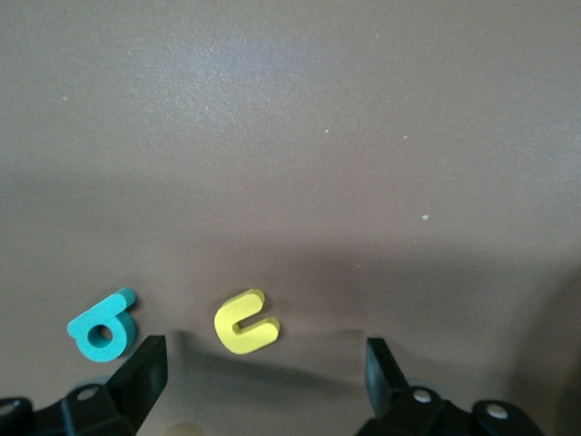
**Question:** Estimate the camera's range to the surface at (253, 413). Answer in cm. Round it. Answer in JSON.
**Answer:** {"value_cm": 16}

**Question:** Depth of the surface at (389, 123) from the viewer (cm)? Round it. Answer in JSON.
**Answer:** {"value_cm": 14}

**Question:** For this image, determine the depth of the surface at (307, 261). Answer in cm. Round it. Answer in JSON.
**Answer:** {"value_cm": 15}

